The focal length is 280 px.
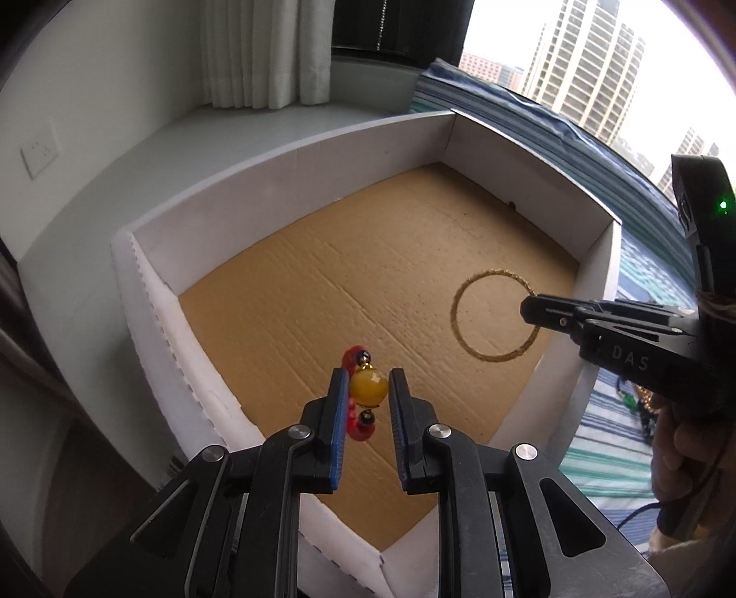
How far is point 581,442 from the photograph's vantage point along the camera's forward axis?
0.660 feet

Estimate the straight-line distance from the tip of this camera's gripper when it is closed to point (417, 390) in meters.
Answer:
0.10

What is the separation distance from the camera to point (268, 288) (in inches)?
10.13

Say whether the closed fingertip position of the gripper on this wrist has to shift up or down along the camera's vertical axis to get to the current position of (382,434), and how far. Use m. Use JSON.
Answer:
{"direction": "down", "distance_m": 0.063}

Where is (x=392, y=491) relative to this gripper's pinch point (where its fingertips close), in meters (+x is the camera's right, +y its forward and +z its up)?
(0.020, 0.045, -0.102)

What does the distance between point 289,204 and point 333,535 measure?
0.29m

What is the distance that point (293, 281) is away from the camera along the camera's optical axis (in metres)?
0.27

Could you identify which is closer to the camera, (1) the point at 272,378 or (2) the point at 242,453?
(2) the point at 242,453

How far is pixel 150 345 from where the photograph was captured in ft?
0.38

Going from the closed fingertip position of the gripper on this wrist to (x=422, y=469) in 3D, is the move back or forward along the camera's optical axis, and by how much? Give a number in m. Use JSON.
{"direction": "back", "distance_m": 0.062}

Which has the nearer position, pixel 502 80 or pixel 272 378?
pixel 272 378

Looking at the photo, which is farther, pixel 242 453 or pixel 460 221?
pixel 460 221

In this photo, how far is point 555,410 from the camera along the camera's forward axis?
0.445ft

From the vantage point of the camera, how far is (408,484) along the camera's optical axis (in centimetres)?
6.6

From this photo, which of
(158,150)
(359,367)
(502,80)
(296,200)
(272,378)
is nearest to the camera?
(359,367)

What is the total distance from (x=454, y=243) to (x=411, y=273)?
8.0cm

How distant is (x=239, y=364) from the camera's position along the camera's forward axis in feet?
0.71

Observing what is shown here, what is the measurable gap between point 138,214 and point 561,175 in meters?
0.62

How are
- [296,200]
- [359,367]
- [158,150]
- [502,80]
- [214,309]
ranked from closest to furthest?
[359,367]
[214,309]
[296,200]
[158,150]
[502,80]

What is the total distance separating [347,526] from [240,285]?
228 mm

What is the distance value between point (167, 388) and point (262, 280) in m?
0.17

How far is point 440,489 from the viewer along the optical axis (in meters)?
0.07

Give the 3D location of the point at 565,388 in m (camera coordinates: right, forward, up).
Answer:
(0.128, 0.143, -0.053)

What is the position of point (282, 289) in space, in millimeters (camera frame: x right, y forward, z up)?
(-78, 258, 14)

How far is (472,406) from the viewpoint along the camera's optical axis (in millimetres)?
217

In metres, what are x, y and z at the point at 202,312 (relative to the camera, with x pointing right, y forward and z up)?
(-0.152, 0.235, -0.007)

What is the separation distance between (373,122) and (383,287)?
198 millimetres
